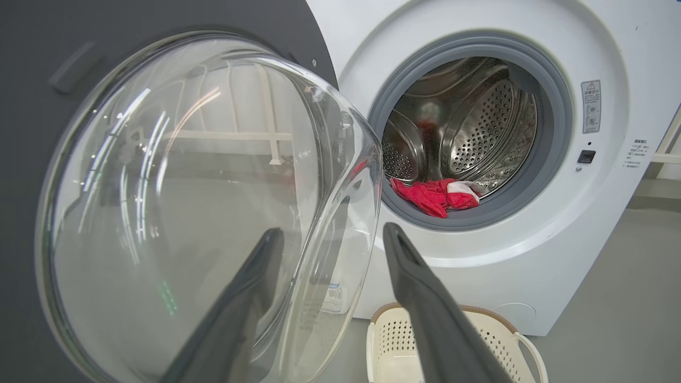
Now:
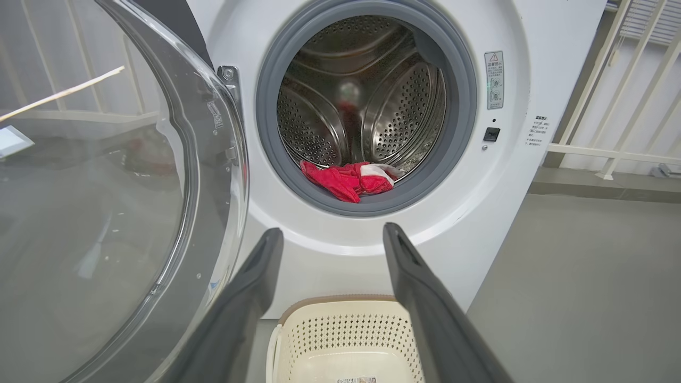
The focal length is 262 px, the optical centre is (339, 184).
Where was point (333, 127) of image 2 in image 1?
[412, 144]
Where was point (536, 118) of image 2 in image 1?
[635, 141]
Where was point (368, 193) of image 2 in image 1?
[454, 208]
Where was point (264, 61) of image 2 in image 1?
[374, 99]
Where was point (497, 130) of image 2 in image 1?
[592, 152]
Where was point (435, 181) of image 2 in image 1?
[526, 200]
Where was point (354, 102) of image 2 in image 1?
[434, 120]
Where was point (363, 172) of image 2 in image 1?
[449, 189]
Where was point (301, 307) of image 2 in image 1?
[388, 310]
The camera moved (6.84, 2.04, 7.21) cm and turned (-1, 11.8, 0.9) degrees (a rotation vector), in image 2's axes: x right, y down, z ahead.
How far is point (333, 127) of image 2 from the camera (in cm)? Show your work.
Same point in image 1: (412, 144)
Lens distortion: small
Without the rotation = (412, 144) rotated by (1, -11.8, -0.9) degrees = (356, 140)
Parallax in x = 356 - 333 = 23 px
Pixels from centre = 356 - 339 = 17 px
Depth = (focal length × move right - pixels from centre × move ahead) / parallax = (262 × 6.84 - 17 × 7.21) / 23 = (1792.08 - 122.57) / 23 = 1669.51 / 23 = 72.6 cm
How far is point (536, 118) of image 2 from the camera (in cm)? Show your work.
Same point in image 1: (635, 141)
Lens distortion: too large to triangulate
Estimated depth ≈ 38.1 cm
